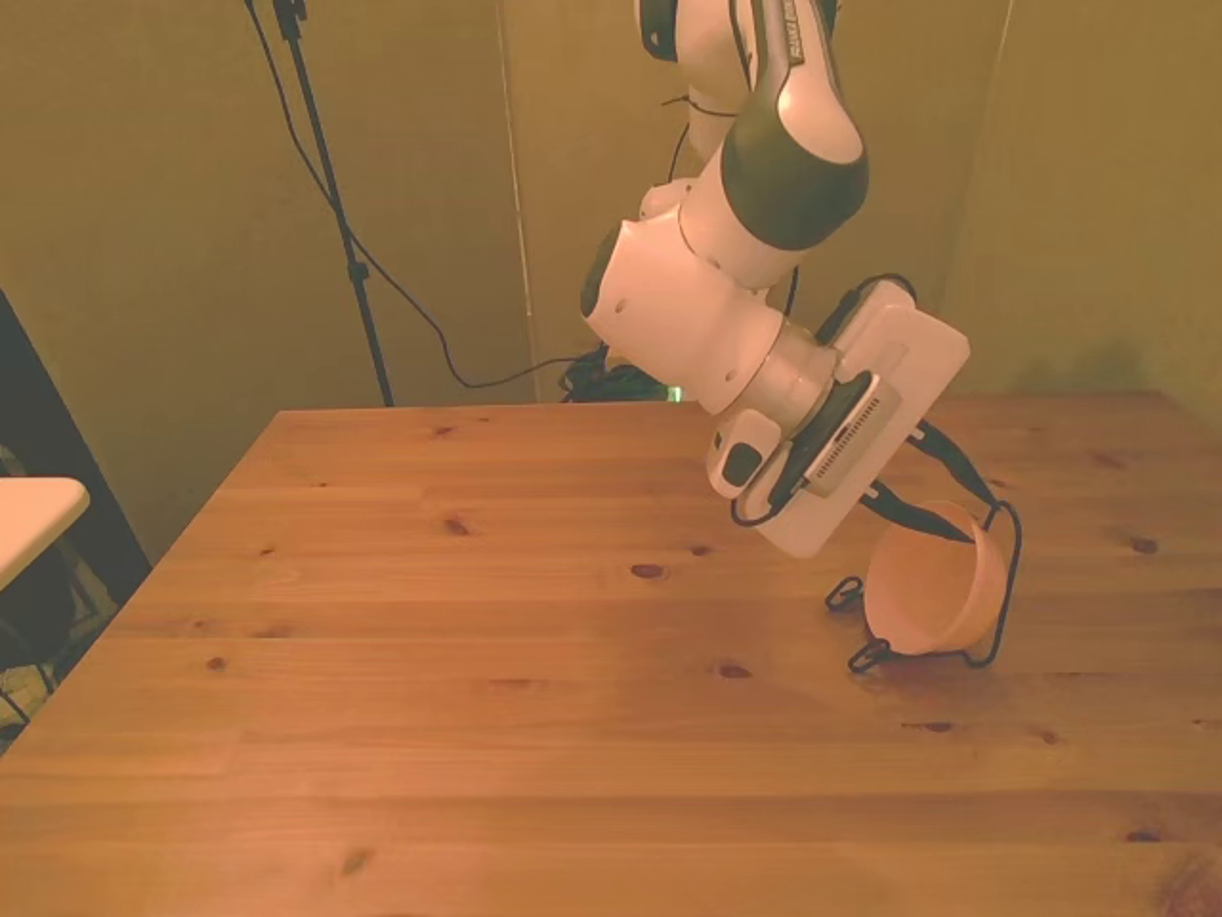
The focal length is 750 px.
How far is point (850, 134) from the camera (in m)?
0.474
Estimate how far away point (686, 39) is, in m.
0.636
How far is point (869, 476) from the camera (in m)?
0.549
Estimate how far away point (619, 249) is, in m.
0.501
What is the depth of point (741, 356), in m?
0.505
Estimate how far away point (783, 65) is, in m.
0.500
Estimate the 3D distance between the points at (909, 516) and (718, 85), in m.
0.396
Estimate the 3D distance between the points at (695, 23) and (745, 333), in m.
0.299
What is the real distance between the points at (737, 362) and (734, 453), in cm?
6.7
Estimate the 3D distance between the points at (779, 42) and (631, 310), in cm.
21.2
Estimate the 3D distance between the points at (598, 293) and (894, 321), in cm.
20.3
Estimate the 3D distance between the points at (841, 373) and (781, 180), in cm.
14.0
